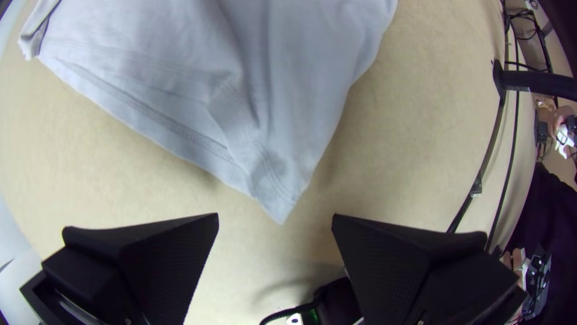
So is the spot at pixel (380,285) further from the camera than 3 cm, would you say?
1. Yes 2. No
Answer: 1
So is the spot at pixel (288,41) further from the camera than 27 cm, would you say?
1. Yes 2. No
Answer: 2
So is the spot at pixel (299,102) further from the camera than 6 cm, would you say?
1. No 2. Yes
Answer: 2
So is the spot at pixel (312,133) further from the camera than 6.2 cm, would you say?
1. No 2. Yes
Answer: 2
So is the spot at pixel (307,9) further from the camera than 20 cm, would you say?
1. Yes 2. No
Answer: 2
So is the spot at pixel (354,66) further from the camera than 30 cm, would you say?
1. No 2. Yes
Answer: 1
Give me the depth of the spot at pixel (358,82).
1. 18 cm 2. 12 cm
Answer: 2
